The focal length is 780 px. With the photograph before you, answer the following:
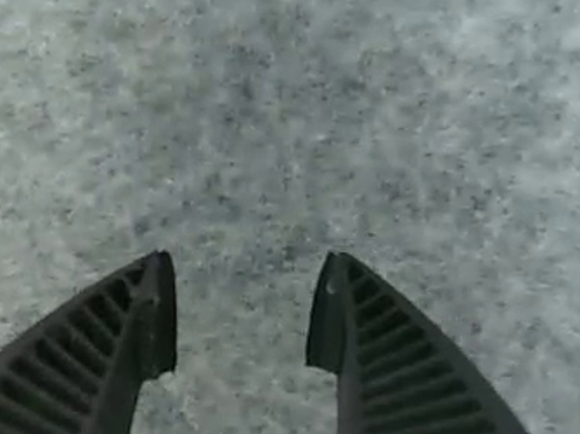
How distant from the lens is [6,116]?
155 mm

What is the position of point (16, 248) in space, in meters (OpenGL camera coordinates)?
(-0.055, -0.006, -0.154)

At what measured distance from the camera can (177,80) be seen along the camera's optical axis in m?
0.152

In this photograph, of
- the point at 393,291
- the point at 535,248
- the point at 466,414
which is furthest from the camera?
the point at 535,248

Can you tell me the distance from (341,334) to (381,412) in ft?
0.067

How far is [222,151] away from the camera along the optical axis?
15.1 centimetres

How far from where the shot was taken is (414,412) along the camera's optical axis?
9.9cm

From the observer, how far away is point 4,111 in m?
0.155

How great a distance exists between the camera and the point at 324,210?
0.149 meters

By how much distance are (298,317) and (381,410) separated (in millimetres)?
51

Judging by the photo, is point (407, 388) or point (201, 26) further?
point (201, 26)

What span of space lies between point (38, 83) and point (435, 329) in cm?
9.2

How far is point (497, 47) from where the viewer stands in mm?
147

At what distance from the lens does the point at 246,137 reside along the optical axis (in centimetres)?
15.1

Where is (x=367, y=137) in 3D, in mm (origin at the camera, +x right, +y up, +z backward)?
(15, 15, -149)

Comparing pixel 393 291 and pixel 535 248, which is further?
pixel 535 248

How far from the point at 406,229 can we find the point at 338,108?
0.026 meters

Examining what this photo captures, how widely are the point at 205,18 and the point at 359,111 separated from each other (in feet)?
0.116

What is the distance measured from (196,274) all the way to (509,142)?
0.063 meters

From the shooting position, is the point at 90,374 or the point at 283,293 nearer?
the point at 90,374

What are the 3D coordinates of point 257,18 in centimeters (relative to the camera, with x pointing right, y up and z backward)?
(-0.6, 3.9, -15.1)

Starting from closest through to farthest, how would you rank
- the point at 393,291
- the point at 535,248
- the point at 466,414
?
the point at 466,414
the point at 393,291
the point at 535,248

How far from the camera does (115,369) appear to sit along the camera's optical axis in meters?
0.104
